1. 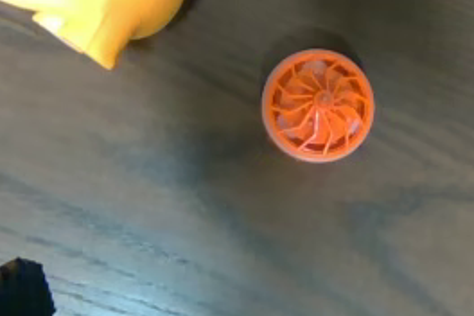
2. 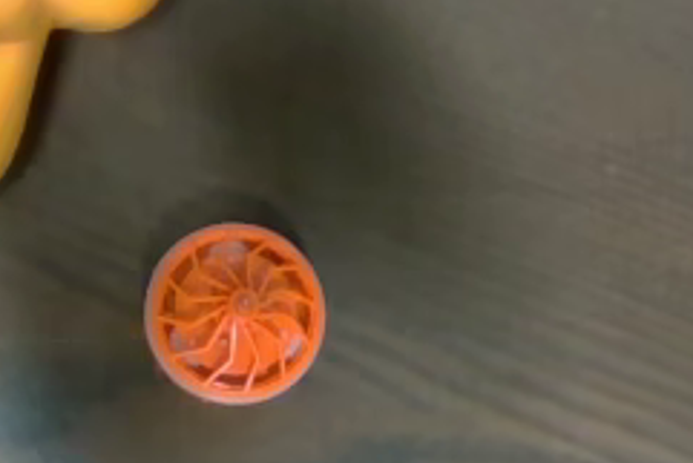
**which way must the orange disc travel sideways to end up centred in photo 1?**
left

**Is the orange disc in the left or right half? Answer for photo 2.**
left

